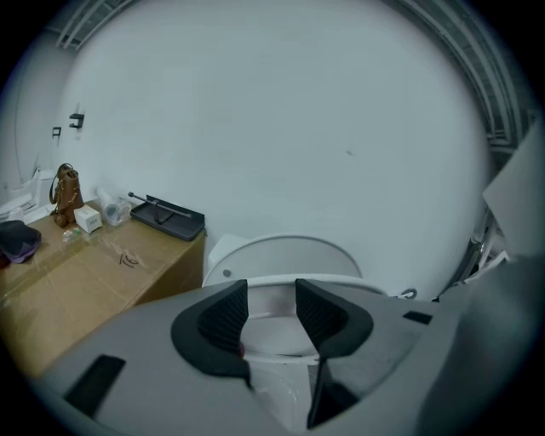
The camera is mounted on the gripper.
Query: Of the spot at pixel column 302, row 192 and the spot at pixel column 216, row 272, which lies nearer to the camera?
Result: The closer one is the spot at pixel column 216, row 272.
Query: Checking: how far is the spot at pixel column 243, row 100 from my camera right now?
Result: Around 302 millimeters.
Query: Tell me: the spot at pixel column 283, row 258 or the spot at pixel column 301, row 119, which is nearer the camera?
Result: Should be the spot at pixel column 283, row 258.
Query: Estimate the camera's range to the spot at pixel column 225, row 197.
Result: Close to 393 millimeters.
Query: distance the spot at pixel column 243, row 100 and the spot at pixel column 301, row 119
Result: Approximately 185 millimeters.
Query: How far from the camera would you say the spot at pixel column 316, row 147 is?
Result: Around 347 millimeters.
